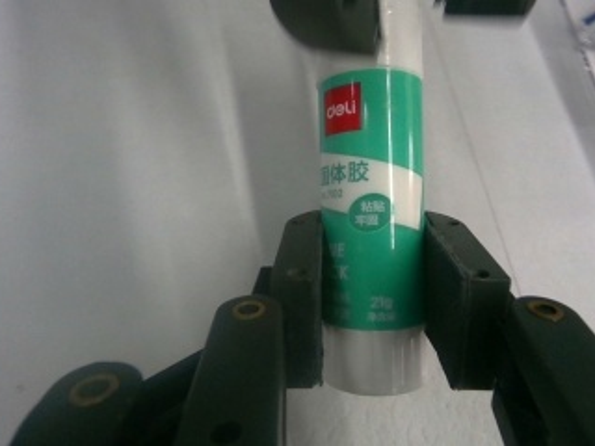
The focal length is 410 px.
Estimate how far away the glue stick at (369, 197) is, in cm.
8.4
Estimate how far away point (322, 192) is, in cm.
8.4
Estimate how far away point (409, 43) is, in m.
0.080
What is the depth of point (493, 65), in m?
0.177
